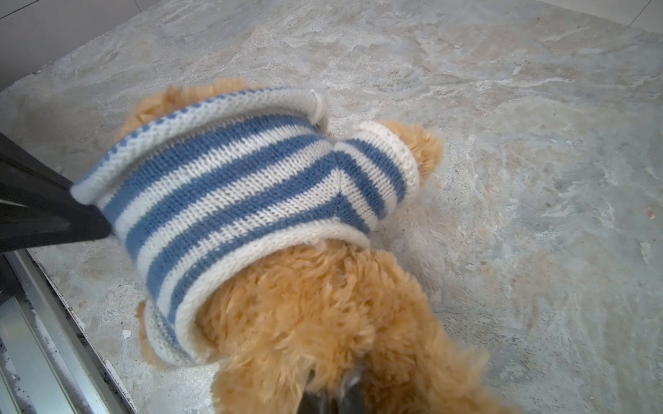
pixel x=173, y=241 camera range (mm) ... 86
pixel x=537, y=327 camera range (mm) ... 197
pixel x=484, y=94 camera range (mm) ... 330
pixel x=325, y=18 camera range (mm) ... 436
